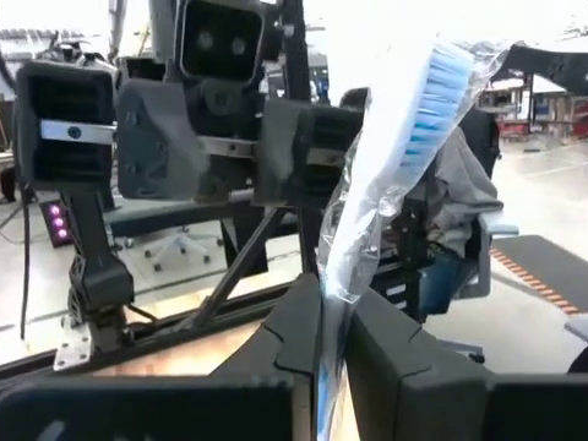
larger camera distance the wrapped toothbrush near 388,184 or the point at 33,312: point at 33,312
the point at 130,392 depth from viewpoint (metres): 0.03
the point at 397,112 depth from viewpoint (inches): 3
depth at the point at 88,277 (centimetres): 56
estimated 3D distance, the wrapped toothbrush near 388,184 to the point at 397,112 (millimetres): 15
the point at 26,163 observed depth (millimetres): 185
